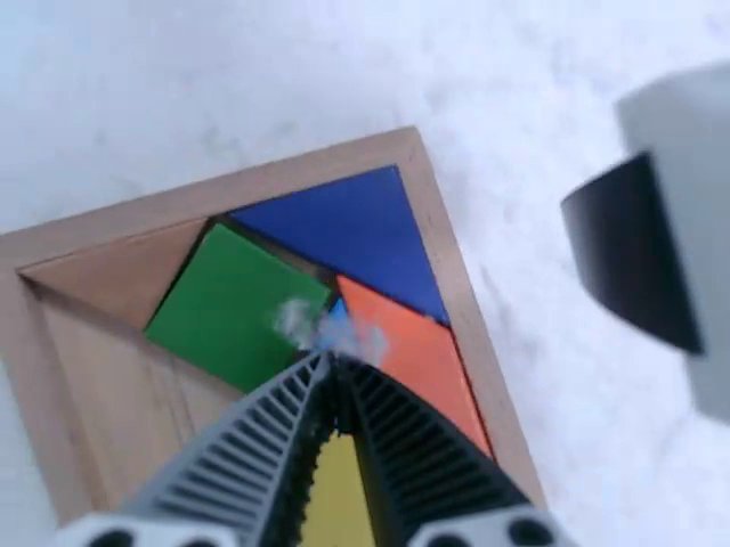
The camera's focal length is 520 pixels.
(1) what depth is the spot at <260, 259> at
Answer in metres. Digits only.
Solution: 0.125
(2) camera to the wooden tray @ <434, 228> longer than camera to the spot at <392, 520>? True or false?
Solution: True
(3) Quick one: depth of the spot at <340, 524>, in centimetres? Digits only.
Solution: 13.3
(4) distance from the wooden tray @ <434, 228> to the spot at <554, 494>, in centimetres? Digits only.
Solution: 8.0
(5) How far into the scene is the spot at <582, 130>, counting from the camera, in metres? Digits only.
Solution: 0.138
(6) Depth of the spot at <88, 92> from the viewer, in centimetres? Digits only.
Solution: 12.9
